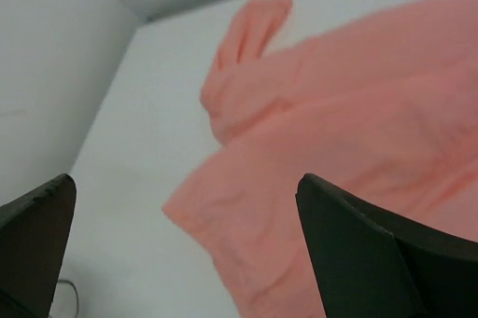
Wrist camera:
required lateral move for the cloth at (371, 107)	right
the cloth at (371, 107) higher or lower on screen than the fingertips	higher
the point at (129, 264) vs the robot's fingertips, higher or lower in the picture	lower
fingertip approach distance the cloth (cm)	20
